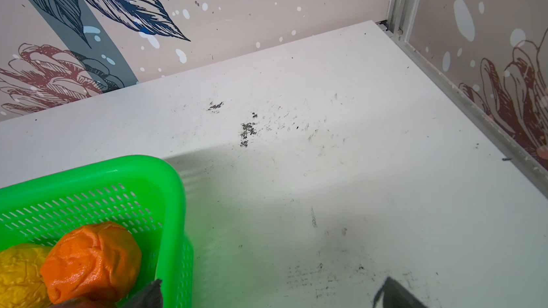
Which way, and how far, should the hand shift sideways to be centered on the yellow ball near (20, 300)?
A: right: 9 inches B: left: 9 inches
B

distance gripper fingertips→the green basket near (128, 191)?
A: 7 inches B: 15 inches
A

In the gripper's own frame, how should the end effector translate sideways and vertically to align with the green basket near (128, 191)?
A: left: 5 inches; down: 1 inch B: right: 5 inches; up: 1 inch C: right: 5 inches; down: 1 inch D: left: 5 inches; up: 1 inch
A

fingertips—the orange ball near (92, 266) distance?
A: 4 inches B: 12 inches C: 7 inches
C

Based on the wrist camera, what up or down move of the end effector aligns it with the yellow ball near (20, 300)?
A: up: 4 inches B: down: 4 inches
B

